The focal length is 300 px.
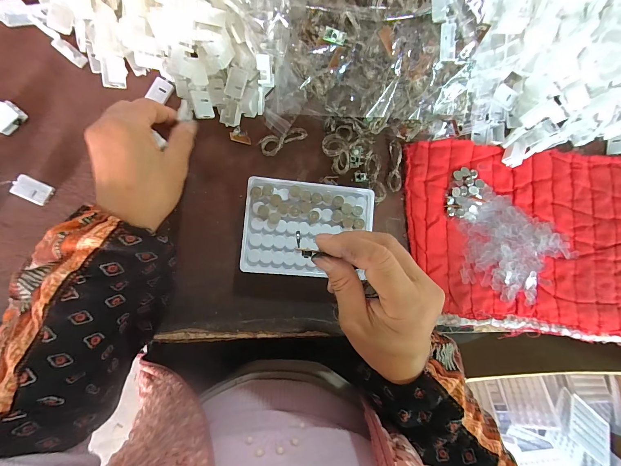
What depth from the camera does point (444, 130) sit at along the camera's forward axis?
1.122 feet

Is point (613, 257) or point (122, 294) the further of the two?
point (613, 257)

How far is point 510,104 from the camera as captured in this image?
35.9 centimetres

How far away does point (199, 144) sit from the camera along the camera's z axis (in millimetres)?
320

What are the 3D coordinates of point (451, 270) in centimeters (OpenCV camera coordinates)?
(16.3, 4.4, 34.7)

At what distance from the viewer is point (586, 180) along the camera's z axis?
37.7 cm

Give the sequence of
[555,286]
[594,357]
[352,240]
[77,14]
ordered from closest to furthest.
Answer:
1. [352,240]
2. [77,14]
3. [555,286]
4. [594,357]

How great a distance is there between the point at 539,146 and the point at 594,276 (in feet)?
0.56

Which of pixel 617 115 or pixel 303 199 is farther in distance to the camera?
pixel 617 115

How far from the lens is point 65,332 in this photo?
218 mm

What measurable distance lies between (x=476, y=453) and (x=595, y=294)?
0.26 meters

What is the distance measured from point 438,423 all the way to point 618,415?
0.82 metres

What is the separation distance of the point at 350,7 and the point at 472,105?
0.636 feet

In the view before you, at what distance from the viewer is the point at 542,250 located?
1.180 ft

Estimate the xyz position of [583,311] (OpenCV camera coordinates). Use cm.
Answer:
(33.0, 9.5, 36.4)

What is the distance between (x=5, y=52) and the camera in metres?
0.30

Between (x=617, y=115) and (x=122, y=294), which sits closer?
(x=122, y=294)

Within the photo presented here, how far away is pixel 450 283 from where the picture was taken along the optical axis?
34.6 centimetres

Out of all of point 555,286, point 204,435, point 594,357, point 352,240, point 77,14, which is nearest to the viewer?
point 352,240

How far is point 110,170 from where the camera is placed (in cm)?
22.7

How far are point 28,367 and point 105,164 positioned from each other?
0.15 m

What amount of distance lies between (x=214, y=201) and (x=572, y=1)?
1.410 feet

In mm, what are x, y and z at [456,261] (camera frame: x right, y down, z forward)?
(170, 33, 350)
